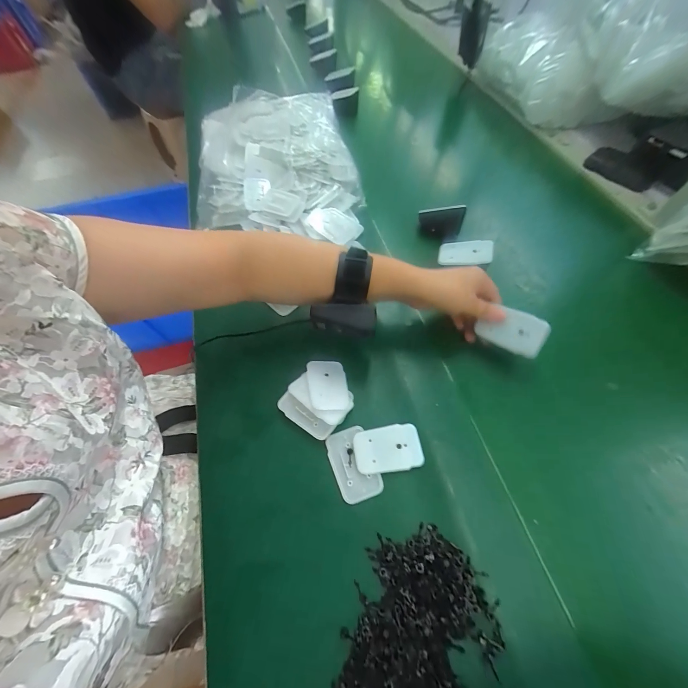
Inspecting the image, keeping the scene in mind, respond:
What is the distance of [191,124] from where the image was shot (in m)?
1.04

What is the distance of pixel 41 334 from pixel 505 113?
0.78m

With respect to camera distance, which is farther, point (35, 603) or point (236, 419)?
point (236, 419)

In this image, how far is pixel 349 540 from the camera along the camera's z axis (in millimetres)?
279

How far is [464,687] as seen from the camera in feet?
0.74

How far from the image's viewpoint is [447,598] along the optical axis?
245 millimetres

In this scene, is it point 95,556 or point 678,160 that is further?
point 678,160

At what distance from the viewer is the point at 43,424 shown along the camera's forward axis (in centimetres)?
15.8

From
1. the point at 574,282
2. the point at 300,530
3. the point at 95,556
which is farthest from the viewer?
the point at 574,282

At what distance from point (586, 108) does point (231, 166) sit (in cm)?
61.6

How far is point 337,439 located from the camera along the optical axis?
0.32 metres

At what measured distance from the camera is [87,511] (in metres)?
0.20

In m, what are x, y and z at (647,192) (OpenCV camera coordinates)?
(0.474, -0.237, 0.455)

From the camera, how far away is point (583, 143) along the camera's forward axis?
50.9 cm

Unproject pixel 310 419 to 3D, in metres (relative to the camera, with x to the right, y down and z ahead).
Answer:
(-0.036, 0.082, 0.318)

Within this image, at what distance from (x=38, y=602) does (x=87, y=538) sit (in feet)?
0.13

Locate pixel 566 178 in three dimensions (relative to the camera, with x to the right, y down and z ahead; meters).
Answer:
(0.442, -0.329, 0.578)

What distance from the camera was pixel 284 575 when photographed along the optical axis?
271mm

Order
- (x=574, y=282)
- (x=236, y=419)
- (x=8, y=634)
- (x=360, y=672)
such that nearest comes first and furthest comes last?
(x=8, y=634), (x=360, y=672), (x=236, y=419), (x=574, y=282)

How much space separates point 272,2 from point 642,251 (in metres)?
1.07

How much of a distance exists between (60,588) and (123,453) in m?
0.09

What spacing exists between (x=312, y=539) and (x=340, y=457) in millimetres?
79
